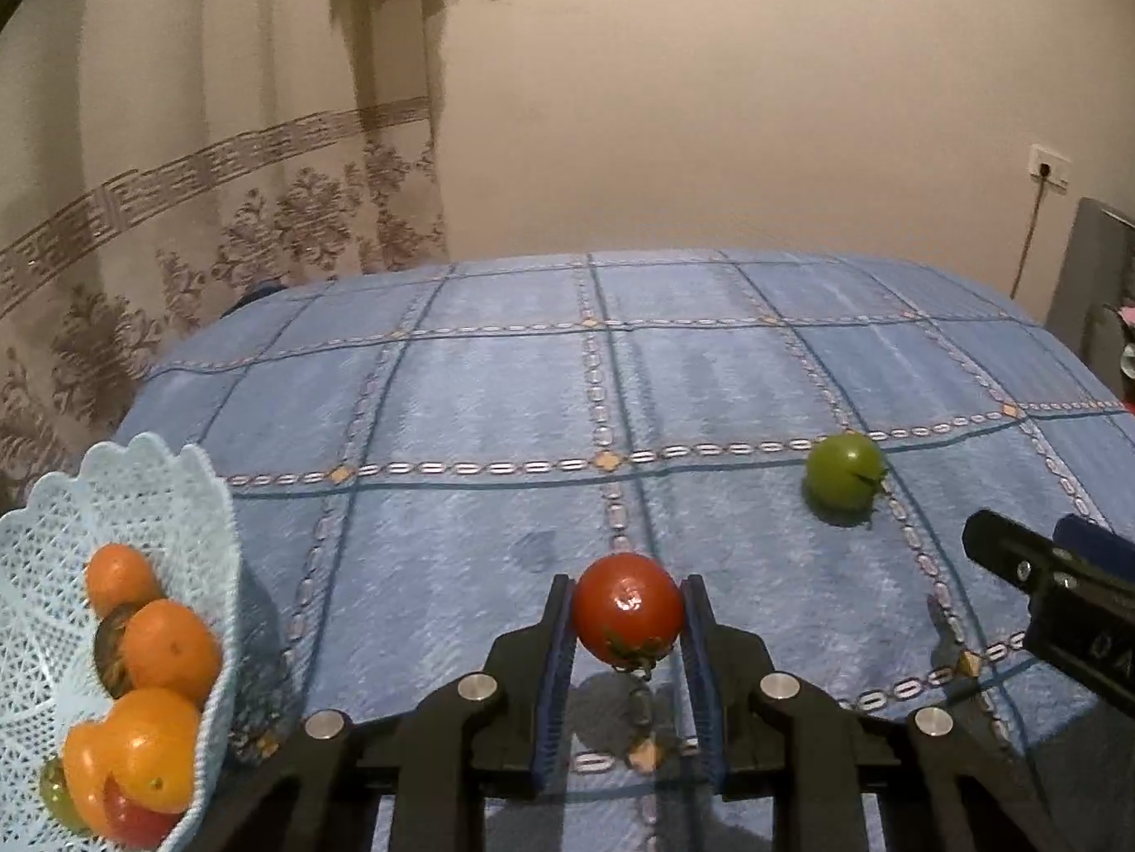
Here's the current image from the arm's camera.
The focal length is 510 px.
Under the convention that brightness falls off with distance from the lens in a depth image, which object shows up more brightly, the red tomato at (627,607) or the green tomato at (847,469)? the red tomato
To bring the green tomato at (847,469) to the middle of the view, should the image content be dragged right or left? left
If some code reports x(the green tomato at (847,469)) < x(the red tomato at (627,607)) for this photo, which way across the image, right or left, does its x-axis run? left
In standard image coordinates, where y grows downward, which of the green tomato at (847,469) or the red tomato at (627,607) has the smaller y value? the green tomato
